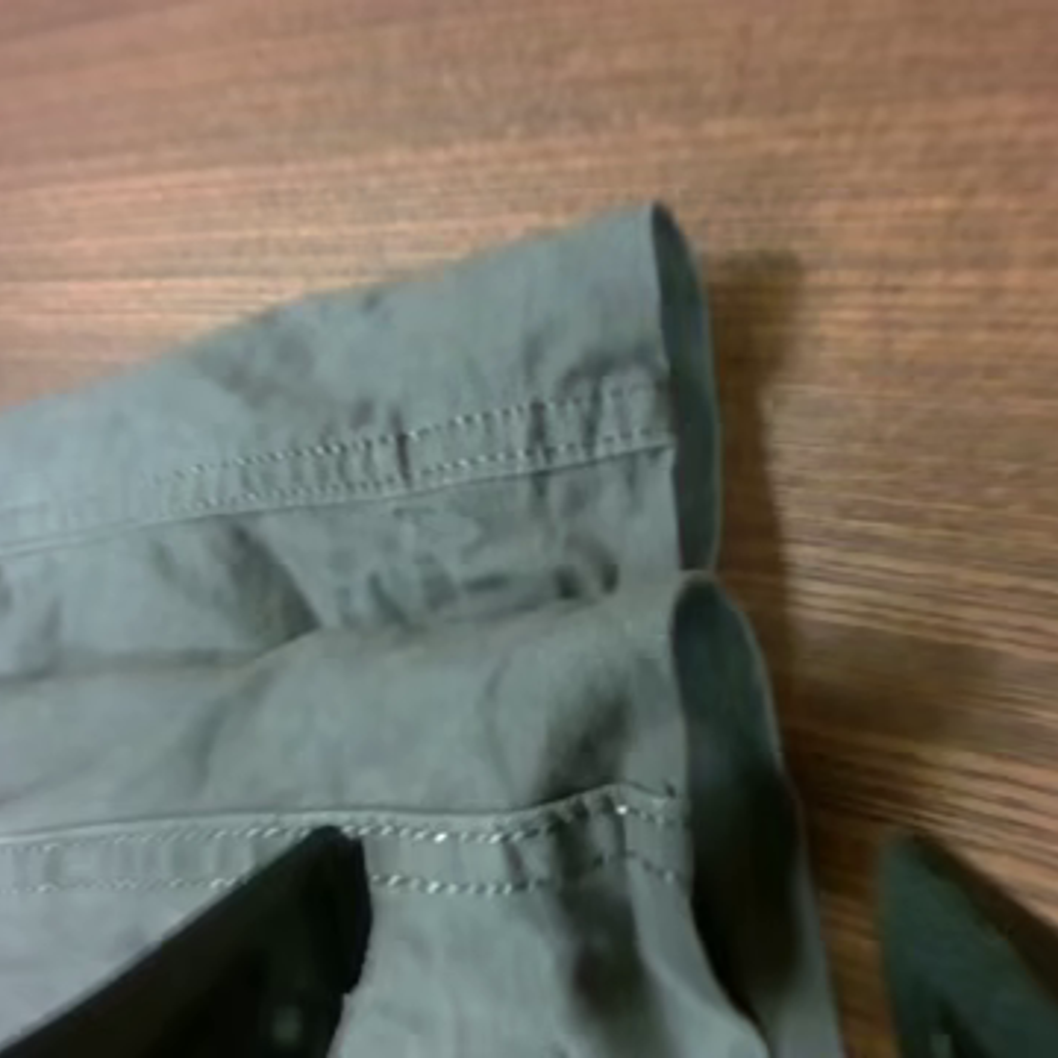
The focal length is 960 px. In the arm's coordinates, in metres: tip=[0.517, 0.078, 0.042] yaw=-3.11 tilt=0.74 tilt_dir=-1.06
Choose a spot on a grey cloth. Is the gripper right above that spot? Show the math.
Grey cloth: pixel (274, 592)
Going straight down, the gripper lands at: (737, 835)
Gap right in the image ≈ -0.091 m
Gap up in the image ≈ 0.039 m
Image right, in the arm's axes = (cos(yaw), sin(yaw)) = (cos(-3.11), sin(-3.11)) = (-1.000, -0.032)
Image up, in the arm's axes = (-sin(yaw), cos(yaw)) = (0.032, -1.000)
Move = gap right × image right + gap up × image up = -0.091 × (-1.000, -0.032) + 0.039 × (0.032, -1.000) = (0.092, -0.036) m
Target = tip + move = (0.517, 0.078) + (0.092, -0.036) = (0.609, 0.042) m
Length of the move = √(0.092² + (-0.036)²) = 0.099 m
Lined up (within 0.02 m)? 0.099 ≥ 0.02, so no
